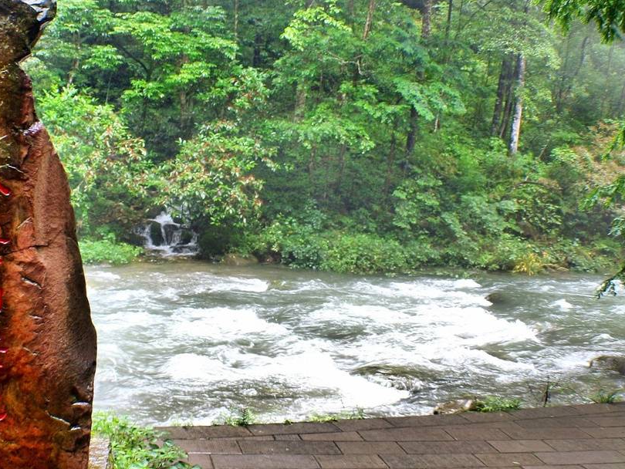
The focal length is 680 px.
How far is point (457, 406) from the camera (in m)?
6.129
